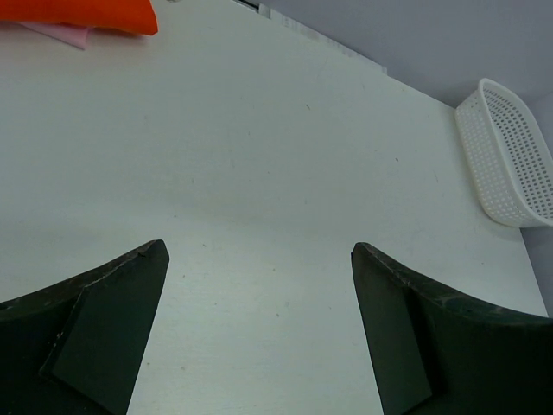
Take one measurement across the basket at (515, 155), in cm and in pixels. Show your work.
Real size ≈ 35.2 cm
Opposite edges: (486, 78), (528, 227)
Size in pixels = √((528 − 486)² + (227 − 78)²) = 155 px
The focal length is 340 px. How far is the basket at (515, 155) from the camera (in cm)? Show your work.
Depth = focal length × real size / size in pixels = 340 × 35.2 / 155 = 77.2 cm
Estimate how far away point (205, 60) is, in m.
0.498
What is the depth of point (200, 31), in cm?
51.1
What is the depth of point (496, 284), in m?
0.662
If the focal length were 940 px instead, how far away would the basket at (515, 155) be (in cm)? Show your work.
Depth = focal length × real size / size in pixels = 940 × 35.2 / 155 = 213.5 cm
